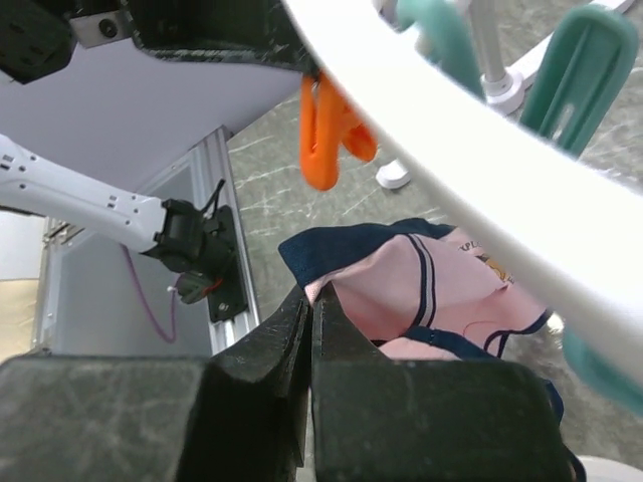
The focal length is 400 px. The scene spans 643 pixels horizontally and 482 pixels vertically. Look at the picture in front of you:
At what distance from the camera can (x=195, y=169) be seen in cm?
77.8

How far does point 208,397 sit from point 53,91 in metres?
0.79

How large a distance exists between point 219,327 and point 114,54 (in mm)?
462

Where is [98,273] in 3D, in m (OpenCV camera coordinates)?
(-0.486, 0.073, 0.827)

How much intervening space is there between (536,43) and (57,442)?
62.7 cm

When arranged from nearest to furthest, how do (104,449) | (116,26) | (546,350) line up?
(104,449)
(116,26)
(546,350)

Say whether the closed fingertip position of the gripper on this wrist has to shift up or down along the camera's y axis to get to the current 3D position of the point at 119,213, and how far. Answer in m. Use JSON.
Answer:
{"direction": "up", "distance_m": 0.049}

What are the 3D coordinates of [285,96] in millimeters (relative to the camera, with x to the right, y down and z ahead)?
(-83, -275, 761)

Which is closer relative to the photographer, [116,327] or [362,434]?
[362,434]

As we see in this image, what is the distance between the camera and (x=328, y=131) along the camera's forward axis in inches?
4.40

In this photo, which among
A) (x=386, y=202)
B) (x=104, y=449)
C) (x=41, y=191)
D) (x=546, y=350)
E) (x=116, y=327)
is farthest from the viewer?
(x=116, y=327)

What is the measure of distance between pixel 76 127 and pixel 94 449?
2.711 feet

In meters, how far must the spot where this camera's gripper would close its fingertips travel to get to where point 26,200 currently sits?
0.41

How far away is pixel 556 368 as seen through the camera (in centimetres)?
37.5

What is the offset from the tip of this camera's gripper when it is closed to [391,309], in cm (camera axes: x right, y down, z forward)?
(3.0, 1.0, 0.8)

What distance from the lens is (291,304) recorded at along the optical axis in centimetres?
11.4

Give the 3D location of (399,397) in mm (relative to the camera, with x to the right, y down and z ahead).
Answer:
(6, 13, 32)

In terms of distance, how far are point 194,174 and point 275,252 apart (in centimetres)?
29.1

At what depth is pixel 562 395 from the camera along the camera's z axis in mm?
365

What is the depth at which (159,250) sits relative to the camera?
0.52 meters

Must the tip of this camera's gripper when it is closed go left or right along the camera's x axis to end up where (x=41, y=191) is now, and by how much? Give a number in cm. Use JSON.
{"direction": "left", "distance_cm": 29.7}

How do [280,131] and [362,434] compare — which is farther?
[280,131]

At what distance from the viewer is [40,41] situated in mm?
215

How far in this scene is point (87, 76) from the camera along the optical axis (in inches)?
24.91

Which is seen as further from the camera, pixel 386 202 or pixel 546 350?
pixel 386 202

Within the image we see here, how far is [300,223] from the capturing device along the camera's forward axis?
1.966ft
